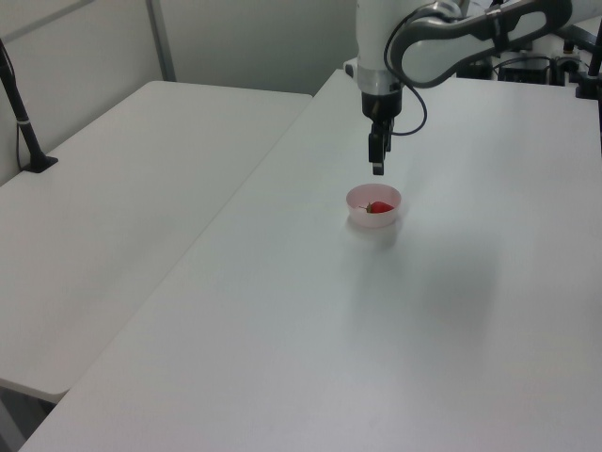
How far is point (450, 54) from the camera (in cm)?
85.3
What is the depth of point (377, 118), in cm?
105.4
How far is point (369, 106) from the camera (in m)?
1.05
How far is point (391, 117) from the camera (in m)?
1.05
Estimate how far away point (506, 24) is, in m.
0.82
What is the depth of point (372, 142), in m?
1.05
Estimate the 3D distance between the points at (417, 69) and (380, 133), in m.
0.21
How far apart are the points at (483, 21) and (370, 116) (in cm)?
28.7
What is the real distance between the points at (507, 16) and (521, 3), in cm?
2.5
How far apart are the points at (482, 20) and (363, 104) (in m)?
0.29
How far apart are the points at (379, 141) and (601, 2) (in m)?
0.40
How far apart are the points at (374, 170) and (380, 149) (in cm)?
6.6
